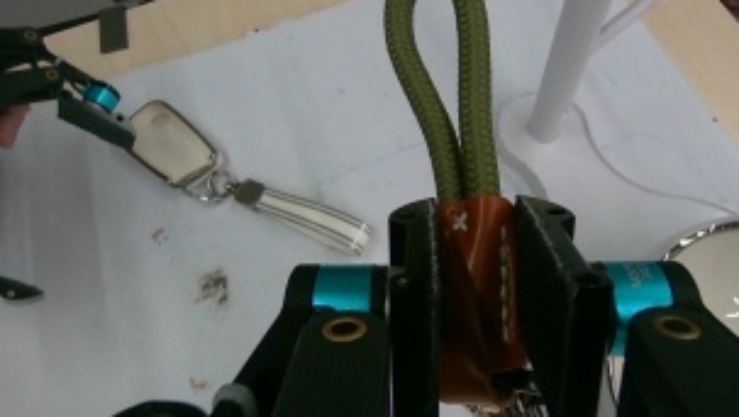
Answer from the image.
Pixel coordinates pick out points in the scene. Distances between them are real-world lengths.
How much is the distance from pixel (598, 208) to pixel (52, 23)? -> About 53.9 inches.
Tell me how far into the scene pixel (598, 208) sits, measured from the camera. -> Looks like 11.9 inches.
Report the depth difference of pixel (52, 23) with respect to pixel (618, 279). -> By about 47.6 inches.
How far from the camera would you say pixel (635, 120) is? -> Close to 13.3 inches.
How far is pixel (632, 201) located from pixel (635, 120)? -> ~2.6 inches
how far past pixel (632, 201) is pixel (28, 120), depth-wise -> About 3.4 inches.
